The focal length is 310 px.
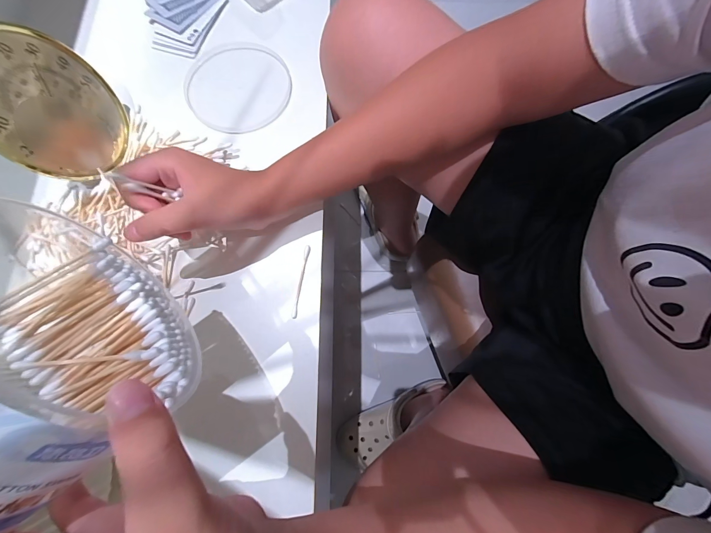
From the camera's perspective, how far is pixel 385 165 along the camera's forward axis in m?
0.257

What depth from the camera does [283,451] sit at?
263 mm

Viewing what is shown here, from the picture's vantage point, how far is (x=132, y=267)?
0.599 ft

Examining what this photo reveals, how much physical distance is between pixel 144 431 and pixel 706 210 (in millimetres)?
281

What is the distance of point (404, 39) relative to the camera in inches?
10.80

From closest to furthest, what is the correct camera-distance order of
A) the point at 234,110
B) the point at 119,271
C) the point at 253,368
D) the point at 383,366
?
the point at 119,271 < the point at 253,368 < the point at 234,110 < the point at 383,366

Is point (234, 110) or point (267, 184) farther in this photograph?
point (234, 110)

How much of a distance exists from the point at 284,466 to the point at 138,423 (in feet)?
0.651

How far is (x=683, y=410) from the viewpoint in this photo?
172 millimetres

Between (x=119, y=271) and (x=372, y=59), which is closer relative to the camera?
(x=119, y=271)

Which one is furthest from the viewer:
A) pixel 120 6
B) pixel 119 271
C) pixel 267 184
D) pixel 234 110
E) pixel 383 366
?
pixel 383 366

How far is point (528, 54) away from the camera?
200mm

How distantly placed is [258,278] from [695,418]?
1.040ft

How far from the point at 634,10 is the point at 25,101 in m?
0.430

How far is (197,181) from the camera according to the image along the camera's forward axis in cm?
23.0

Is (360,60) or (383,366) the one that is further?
(383,366)

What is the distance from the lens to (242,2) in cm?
38.4

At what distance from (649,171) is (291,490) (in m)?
0.349

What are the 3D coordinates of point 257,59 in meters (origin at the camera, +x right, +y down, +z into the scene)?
(-0.115, -0.244, 0.365)

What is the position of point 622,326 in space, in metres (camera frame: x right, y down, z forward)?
(0.187, 0.042, 0.216)

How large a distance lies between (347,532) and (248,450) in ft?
0.460

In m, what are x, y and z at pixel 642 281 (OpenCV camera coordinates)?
(0.179, 0.009, 0.193)

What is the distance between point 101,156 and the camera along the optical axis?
0.303 metres
